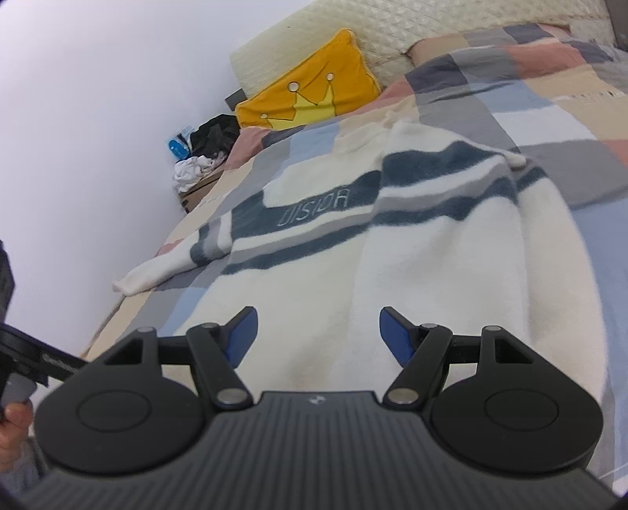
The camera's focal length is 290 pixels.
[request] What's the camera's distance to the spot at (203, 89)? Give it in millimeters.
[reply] approximately 1413 mm
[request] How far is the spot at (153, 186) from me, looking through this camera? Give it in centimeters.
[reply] approximately 127.6 cm
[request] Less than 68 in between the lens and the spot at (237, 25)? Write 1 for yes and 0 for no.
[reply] 1
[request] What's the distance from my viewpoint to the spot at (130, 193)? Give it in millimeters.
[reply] approximately 1169 mm
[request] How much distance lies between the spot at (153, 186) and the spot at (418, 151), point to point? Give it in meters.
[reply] approximately 1.335 m
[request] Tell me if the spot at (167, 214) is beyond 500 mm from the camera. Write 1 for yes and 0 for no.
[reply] 1
